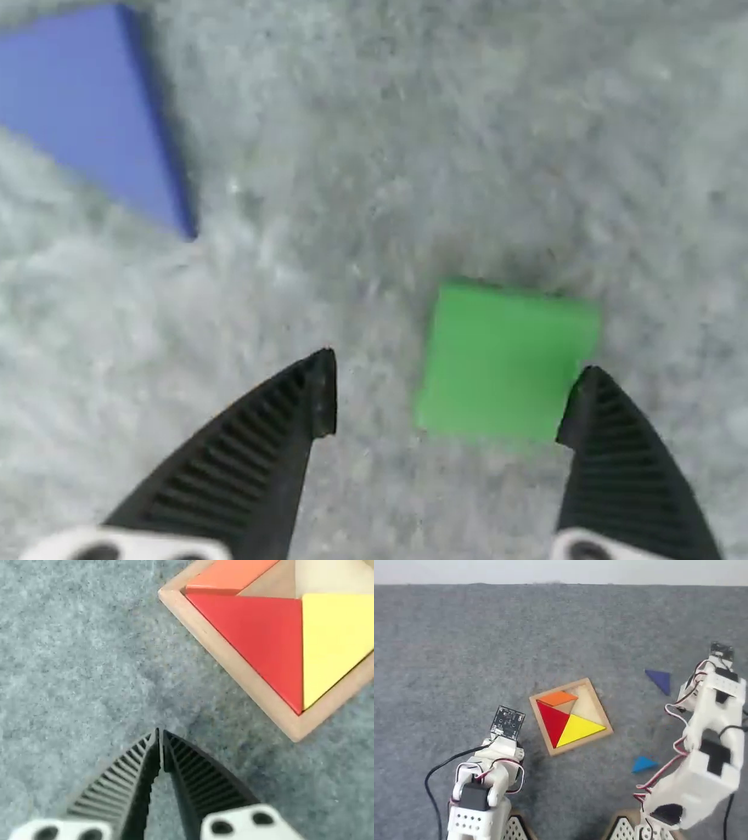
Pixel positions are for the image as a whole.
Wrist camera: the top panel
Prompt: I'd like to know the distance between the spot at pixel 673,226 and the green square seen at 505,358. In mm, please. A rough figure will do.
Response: about 48 millimetres

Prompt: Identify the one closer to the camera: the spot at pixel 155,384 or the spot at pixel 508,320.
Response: the spot at pixel 508,320

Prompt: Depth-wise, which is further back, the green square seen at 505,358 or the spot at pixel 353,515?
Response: the spot at pixel 353,515

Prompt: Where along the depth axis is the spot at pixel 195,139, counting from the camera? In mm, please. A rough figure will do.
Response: about 123 millimetres

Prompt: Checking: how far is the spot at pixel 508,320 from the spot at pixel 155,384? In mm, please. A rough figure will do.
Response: about 91 millimetres

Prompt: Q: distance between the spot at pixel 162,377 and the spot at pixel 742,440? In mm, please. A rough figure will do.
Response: about 149 millimetres

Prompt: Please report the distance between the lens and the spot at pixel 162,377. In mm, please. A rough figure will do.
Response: about 142 millimetres

